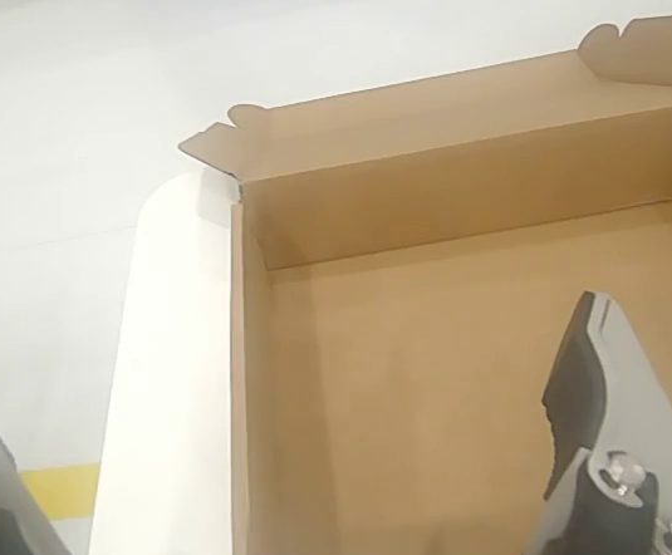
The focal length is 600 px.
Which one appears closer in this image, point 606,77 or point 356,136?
point 356,136

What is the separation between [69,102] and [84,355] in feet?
3.509

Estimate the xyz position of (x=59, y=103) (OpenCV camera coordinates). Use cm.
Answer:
(-94.1, -59.5, 196.5)

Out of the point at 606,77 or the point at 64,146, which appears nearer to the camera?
the point at 606,77

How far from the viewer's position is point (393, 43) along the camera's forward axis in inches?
73.70

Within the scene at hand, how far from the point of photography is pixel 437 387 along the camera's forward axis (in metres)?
0.345

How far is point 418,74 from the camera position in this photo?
5.762 ft

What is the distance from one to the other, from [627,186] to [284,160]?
0.224 metres

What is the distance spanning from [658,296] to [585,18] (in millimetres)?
1744

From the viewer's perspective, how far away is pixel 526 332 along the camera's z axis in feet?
1.178

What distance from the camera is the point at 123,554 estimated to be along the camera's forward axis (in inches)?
11.97

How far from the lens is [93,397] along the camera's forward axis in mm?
1230

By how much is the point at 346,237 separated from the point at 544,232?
0.129 metres

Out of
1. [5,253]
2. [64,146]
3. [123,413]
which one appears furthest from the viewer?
[64,146]

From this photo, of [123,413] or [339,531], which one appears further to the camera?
[123,413]

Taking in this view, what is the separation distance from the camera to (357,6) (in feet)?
6.734

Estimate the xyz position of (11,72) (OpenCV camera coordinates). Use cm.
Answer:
(-122.9, -78.2, 216.2)

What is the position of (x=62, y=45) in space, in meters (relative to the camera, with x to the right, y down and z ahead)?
(-1.059, -0.900, 2.224)

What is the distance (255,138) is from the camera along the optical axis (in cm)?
52.1

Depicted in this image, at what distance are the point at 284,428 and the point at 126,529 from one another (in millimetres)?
100

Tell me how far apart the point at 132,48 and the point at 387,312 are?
2.092m

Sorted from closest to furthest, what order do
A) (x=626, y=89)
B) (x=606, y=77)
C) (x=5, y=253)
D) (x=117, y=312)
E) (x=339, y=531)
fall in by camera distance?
(x=339, y=531)
(x=626, y=89)
(x=606, y=77)
(x=117, y=312)
(x=5, y=253)

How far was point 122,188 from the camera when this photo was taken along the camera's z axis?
64.32 inches
